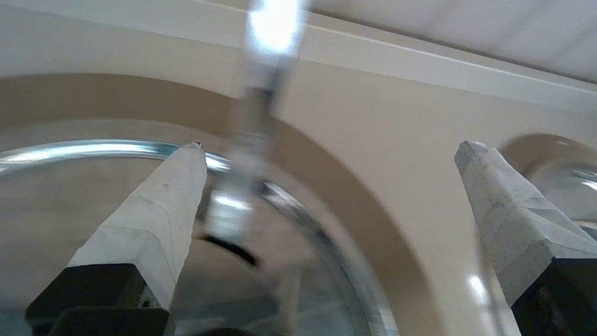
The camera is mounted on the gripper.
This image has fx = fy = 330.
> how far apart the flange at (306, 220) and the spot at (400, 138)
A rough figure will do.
About 10 cm.
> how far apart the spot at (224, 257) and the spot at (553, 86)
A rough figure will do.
About 33 cm.
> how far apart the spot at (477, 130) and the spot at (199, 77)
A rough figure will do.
About 22 cm.
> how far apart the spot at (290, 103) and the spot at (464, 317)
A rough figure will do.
About 16 cm.
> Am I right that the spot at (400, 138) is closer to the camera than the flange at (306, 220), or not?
No.
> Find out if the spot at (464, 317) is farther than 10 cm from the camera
Yes.
